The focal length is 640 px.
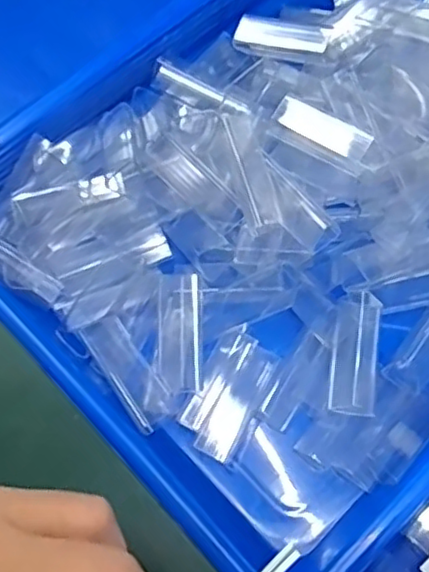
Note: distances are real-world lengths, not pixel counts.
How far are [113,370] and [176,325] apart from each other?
38 millimetres

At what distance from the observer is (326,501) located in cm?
28.9

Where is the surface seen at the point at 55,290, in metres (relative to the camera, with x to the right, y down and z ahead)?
(-0.078, 0.002, 0.332)

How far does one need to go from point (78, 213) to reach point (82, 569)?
0.18 m

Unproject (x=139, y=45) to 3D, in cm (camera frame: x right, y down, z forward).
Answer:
(-3.8, -12.7, 34.6)

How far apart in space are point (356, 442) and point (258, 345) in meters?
0.07

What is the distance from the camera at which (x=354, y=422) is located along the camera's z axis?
29.5 centimetres

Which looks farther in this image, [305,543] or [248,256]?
[248,256]

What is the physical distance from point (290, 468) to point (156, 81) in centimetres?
21.6

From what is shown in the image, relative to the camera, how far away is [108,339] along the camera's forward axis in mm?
322

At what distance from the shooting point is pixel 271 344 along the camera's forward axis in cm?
31.7

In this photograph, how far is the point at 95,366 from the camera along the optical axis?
12.66 inches

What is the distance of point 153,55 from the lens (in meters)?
0.35

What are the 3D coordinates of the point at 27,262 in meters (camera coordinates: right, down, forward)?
(-0.090, -0.012, 0.328)

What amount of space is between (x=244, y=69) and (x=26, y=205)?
0.14 meters

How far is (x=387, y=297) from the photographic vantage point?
313 millimetres

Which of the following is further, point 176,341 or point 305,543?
point 176,341

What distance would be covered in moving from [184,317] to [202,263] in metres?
0.03

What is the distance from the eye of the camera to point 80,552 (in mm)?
187

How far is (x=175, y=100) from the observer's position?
365 millimetres
